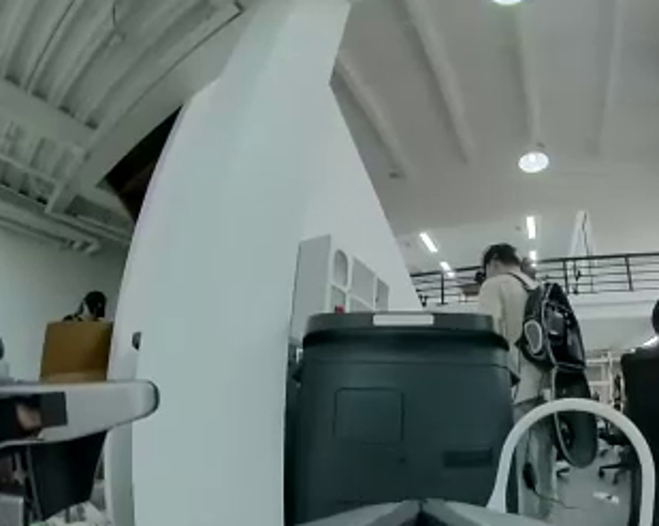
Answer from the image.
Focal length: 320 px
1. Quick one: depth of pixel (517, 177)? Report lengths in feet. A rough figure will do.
18 feet
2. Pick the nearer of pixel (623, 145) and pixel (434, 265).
pixel (623, 145)
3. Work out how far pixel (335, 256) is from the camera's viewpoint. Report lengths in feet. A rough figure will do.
7 feet
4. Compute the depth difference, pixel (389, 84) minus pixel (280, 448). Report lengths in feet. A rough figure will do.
16 feet
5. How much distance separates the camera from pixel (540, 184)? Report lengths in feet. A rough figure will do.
18 feet
